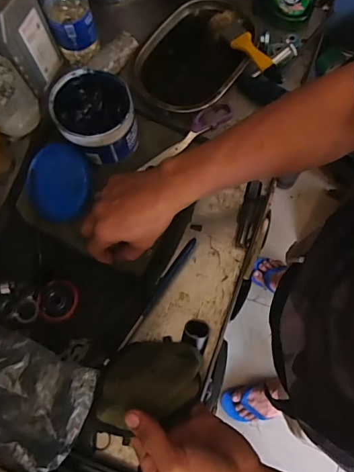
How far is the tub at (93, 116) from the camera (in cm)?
53.9
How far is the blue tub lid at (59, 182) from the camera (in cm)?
53.6
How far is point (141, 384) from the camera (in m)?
0.378
